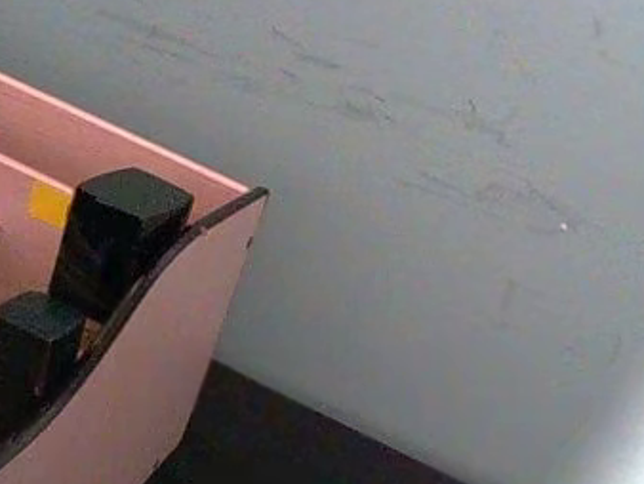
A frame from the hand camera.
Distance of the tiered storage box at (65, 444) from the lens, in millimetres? 217 millimetres
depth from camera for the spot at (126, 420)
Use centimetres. 26.3 centimetres
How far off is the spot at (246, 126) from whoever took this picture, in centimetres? 41.7 centimetres
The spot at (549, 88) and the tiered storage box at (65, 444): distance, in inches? 11.0 inches
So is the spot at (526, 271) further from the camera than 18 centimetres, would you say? yes
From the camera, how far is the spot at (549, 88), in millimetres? 376 millimetres
